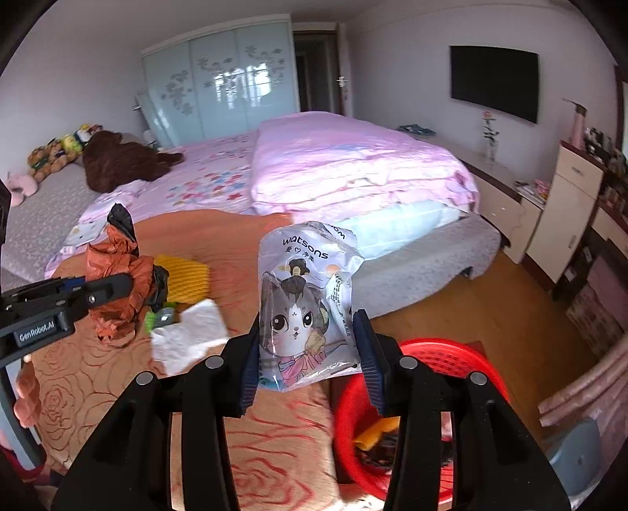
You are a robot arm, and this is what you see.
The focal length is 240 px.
Camera distance of the surface at (330,273)? A rough figure will do.
Answer:
About 10 centimeters.
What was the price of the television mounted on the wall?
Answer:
The price of the television cannot be determined from this photo.
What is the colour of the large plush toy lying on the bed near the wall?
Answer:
Dark brown
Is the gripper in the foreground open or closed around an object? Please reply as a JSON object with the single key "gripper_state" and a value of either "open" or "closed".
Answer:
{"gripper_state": "closed"}
Okay, the pouch at (306,307) versus the surface at (107,278): which one's closer to the camera?
Answer:
The pouch at (306,307).
